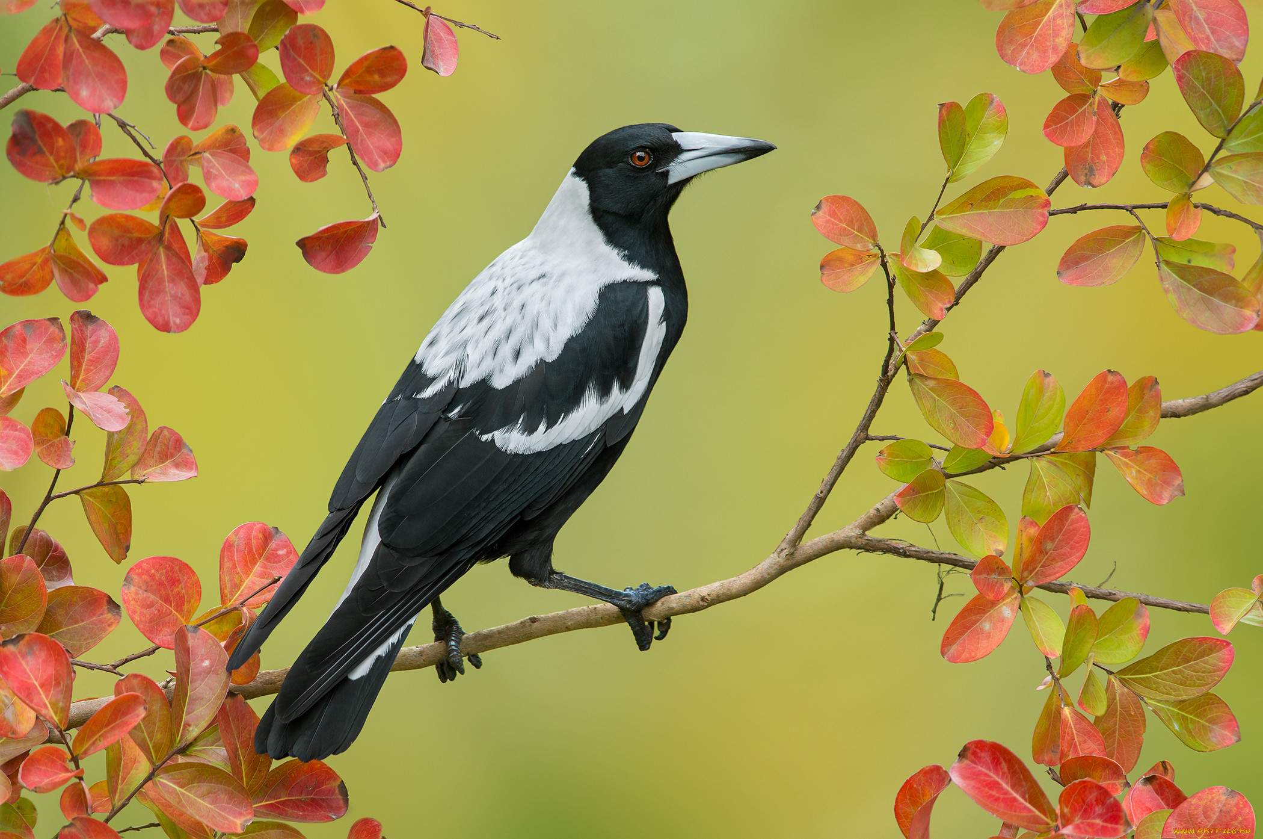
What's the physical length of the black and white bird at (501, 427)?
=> Roughly 360 mm.
